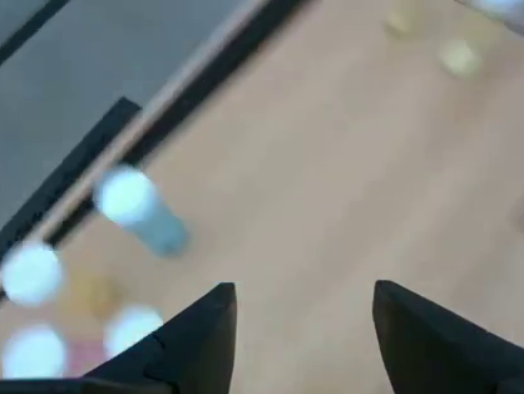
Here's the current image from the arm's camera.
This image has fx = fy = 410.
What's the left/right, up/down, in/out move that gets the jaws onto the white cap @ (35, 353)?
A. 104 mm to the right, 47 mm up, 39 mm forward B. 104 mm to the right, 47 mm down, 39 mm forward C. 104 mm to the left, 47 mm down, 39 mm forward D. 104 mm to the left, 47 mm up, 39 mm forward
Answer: C
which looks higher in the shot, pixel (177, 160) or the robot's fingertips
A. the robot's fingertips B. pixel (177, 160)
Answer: B
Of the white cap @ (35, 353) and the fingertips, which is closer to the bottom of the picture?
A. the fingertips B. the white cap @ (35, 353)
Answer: B
